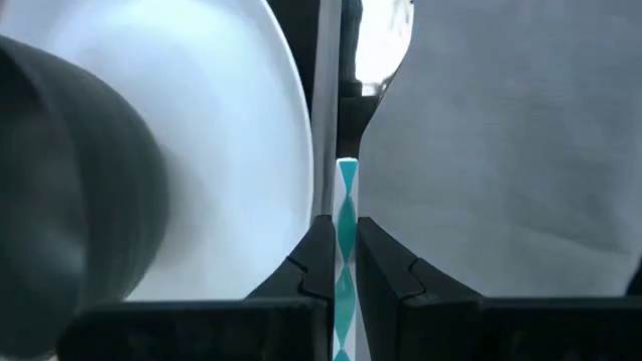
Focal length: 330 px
1. Which of the two, the spot at pixel (111,281) or the spot at pixel (368,284), is further from the camera?
The spot at pixel (111,281).
2. How much is the distance from the spot at pixel (111,281) to the spot at pixel (570,248) in inches?
7.4 in.
3. How much more distant from the viewpoint is the spot at pixel (47,42) than the spot at pixel (136,252) in inches?
1.9 in.
4. What distance is there between the spot at pixel (136,252) and the spot at pixel (410,259) in inches?
5.5 in.
5. Estimate the distance between the camera and the spot at pixel (570,248). Answer in inches.
5.1 in.
6. Which one is more in the foreground, the spot at pixel (245,288) or the spot at pixel (410,259)?
The spot at pixel (410,259).
